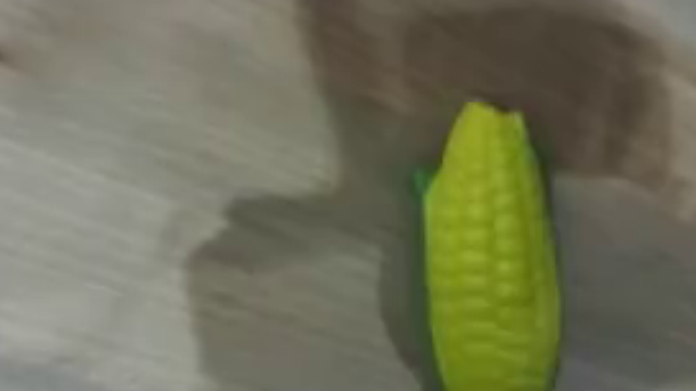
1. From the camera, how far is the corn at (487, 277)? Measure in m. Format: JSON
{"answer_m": 0.218}
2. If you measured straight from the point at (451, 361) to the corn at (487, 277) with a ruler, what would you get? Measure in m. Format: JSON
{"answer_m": 0.024}
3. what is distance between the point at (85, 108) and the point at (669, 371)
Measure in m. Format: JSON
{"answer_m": 0.174}
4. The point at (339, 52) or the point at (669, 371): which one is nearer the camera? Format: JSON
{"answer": "point at (339, 52)"}
